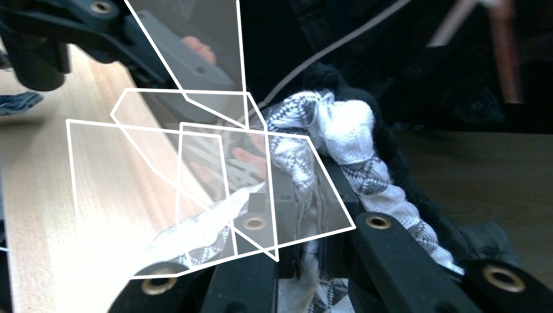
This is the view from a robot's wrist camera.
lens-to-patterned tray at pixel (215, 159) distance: 13.9 cm
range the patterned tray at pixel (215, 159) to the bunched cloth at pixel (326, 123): 7.2 cm
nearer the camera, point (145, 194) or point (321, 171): point (321, 171)
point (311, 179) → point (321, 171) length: 0.4 cm
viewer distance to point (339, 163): 9.0 cm
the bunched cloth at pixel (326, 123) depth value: 8.3 cm
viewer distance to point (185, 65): 9.3 cm
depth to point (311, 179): 8.6 cm
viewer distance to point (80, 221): 18.7 cm
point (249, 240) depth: 6.3 cm
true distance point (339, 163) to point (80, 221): 18.3 cm
